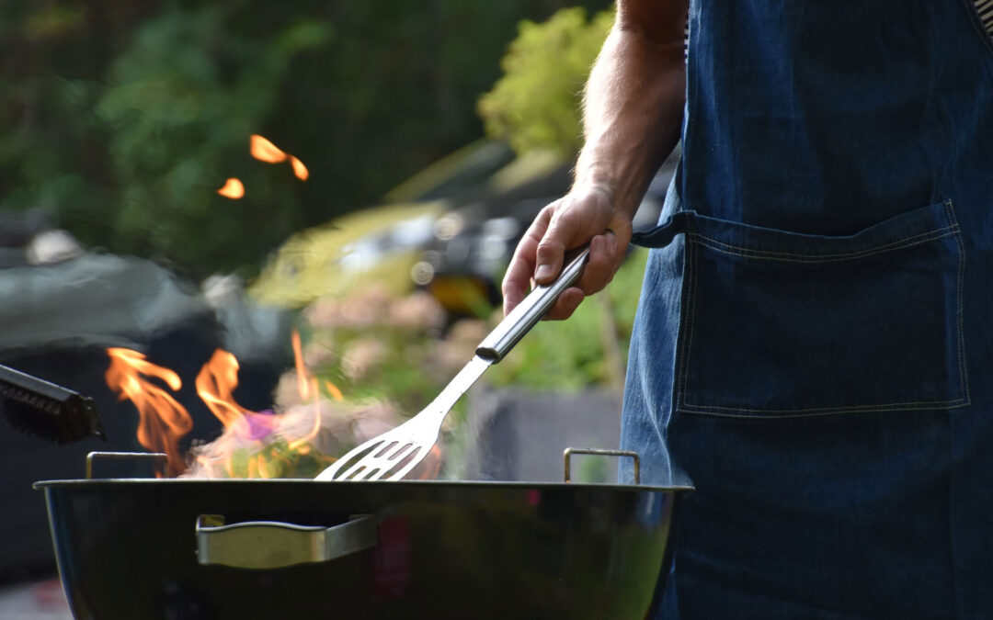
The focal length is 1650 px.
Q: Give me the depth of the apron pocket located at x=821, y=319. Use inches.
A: 58.4in.
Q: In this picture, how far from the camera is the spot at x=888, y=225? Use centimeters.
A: 147.5cm.
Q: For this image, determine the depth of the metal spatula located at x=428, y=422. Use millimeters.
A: 1405mm.
